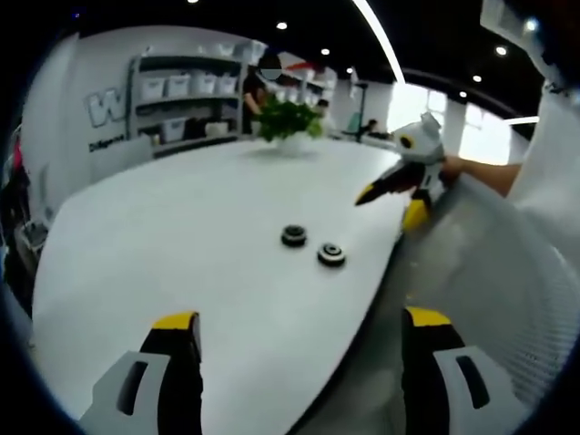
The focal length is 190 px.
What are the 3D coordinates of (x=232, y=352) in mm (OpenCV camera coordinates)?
(-60, 136, 156)

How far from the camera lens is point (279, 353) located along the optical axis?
0.528 feet

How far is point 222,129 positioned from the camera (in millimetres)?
2356

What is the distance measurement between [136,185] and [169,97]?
1.627 meters

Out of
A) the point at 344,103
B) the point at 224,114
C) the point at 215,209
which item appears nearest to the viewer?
the point at 215,209

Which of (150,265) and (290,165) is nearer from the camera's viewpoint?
(150,265)

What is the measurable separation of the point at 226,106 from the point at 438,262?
3.181 m

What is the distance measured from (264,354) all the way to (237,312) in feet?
0.202

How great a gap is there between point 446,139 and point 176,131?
5.503m

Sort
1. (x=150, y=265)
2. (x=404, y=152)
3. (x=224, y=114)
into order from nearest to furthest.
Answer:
(x=150, y=265) → (x=404, y=152) → (x=224, y=114)

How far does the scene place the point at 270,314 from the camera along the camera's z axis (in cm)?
20.3

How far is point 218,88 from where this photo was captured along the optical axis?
187.9cm

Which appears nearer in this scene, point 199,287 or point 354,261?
point 199,287

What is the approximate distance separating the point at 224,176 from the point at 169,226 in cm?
31.2

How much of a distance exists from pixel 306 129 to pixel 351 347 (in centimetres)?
88.2

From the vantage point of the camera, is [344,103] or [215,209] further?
[344,103]

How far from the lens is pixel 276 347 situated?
16.6cm

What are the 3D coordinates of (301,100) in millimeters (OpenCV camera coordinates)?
(207, -2226, 3208)

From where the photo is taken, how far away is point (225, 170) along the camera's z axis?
2.169 feet

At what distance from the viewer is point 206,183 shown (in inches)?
21.60

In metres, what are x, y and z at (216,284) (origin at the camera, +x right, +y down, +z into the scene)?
(-0.099, 0.088, 0.234)

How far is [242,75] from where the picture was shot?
6.393ft

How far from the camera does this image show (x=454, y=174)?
0.780ft
